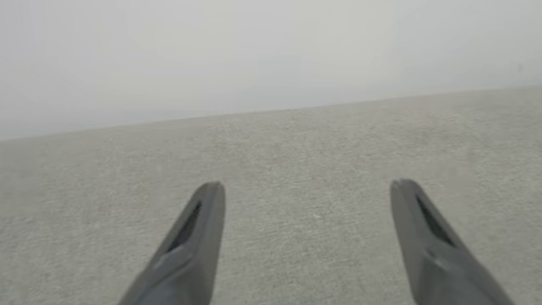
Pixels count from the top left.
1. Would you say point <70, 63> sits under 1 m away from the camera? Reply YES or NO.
YES
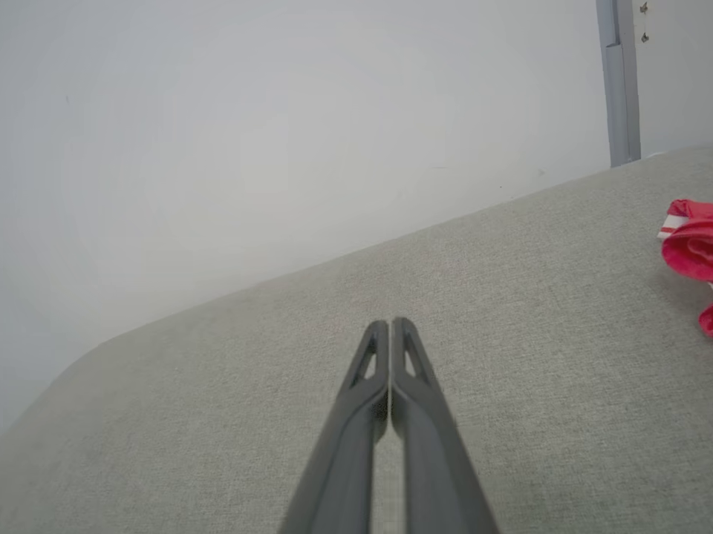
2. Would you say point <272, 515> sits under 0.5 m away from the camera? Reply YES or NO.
YES
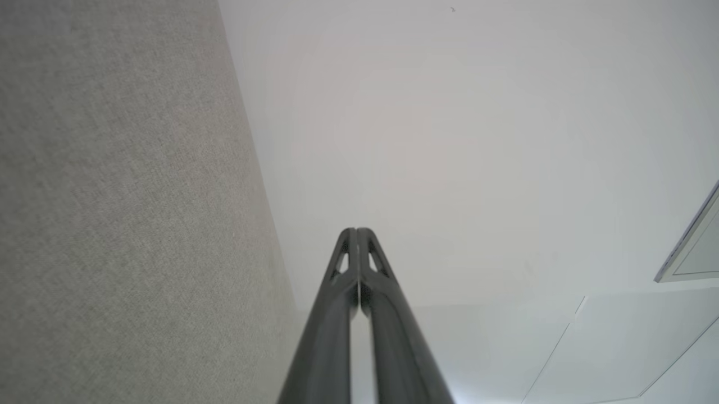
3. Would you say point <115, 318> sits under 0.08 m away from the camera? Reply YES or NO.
NO
